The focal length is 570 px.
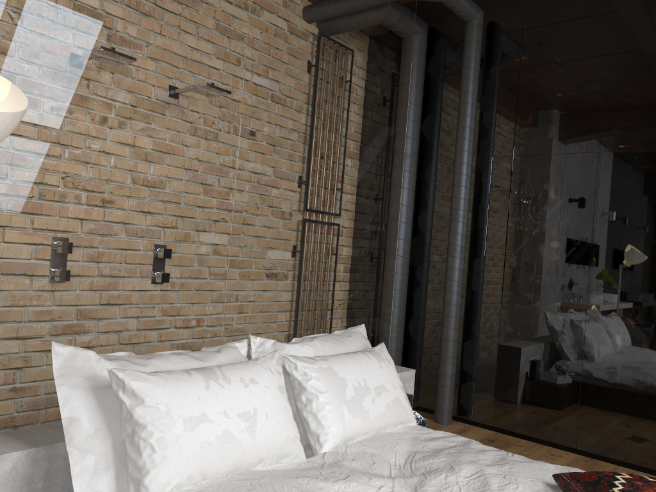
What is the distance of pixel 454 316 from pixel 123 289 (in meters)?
2.61

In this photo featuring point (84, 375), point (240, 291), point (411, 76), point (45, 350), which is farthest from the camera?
point (411, 76)

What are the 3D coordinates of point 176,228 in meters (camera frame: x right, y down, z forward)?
(-0.64, -0.07, 2.39)

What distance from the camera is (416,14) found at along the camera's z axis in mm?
4457

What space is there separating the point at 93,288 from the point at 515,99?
3303 mm

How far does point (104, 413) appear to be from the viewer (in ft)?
5.83

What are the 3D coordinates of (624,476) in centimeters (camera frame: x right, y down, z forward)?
(98, 76, 188)

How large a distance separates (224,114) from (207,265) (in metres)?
0.68

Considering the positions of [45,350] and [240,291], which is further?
[240,291]

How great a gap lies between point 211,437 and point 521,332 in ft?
9.38

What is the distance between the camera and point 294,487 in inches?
70.5

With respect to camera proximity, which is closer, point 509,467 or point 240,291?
point 509,467

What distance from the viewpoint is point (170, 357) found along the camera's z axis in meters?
2.06

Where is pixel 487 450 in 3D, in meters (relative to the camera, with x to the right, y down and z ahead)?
(0.67, 0.86, 2.38)

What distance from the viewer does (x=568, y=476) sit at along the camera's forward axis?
198cm

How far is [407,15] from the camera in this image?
3.65 meters

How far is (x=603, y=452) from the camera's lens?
12.0 feet

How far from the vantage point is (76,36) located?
79.7 inches

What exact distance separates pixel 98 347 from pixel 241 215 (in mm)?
867

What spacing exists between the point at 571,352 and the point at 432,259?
1.23 m

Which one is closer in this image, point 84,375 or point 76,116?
point 84,375

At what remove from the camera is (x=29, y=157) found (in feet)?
6.32

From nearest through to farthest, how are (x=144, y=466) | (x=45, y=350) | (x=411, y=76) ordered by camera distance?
(x=144, y=466) → (x=45, y=350) → (x=411, y=76)
